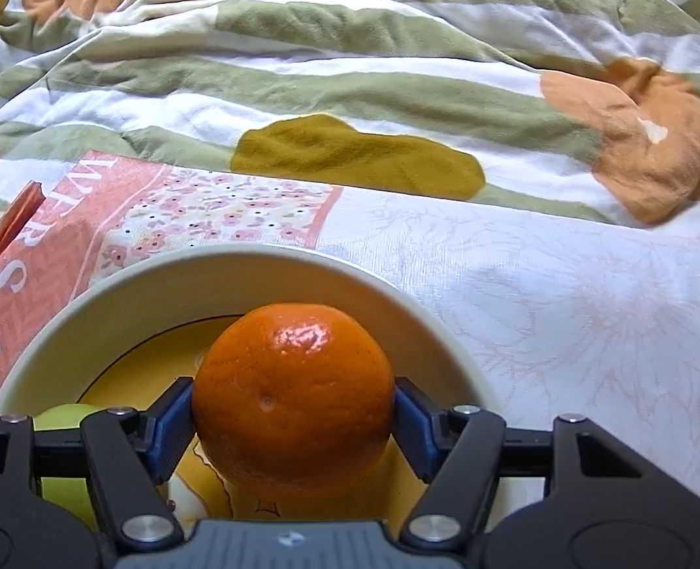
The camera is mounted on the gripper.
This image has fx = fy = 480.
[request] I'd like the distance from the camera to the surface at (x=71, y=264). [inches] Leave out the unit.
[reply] 8.7
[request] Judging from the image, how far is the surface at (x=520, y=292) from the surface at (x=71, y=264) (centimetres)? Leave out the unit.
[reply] 21.7
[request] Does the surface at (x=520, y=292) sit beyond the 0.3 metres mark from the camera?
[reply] Nope
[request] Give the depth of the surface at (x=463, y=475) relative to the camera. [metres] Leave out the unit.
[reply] 0.074
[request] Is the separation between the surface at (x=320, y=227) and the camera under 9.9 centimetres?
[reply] Nope
